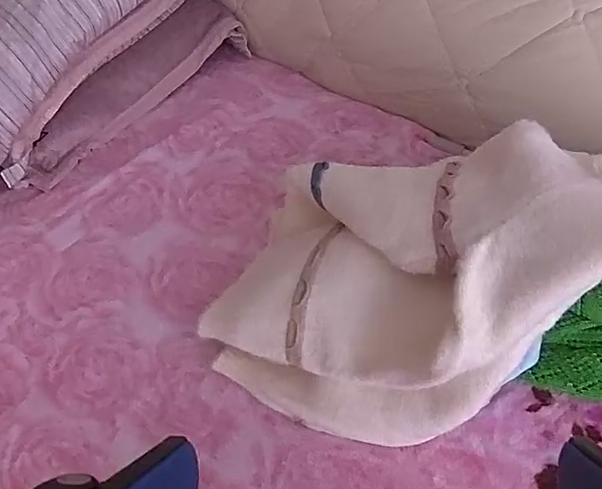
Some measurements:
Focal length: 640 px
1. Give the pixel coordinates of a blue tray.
I can't tell, because I don't see any blue tray.
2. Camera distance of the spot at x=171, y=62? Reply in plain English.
I'd say 1.020 m.
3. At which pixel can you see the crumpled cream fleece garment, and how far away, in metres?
x=434, y=292, 0.519 m
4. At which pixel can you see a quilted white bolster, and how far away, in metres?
x=561, y=27, 0.671 m
